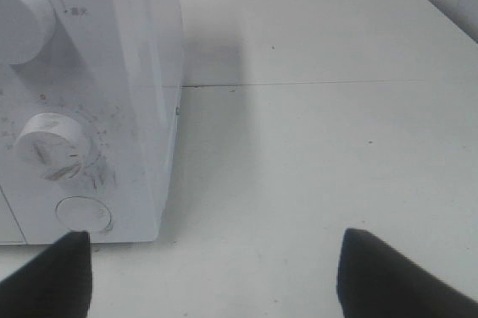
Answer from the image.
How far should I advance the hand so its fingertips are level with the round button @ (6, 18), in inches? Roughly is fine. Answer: 4
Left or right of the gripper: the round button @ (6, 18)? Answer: left
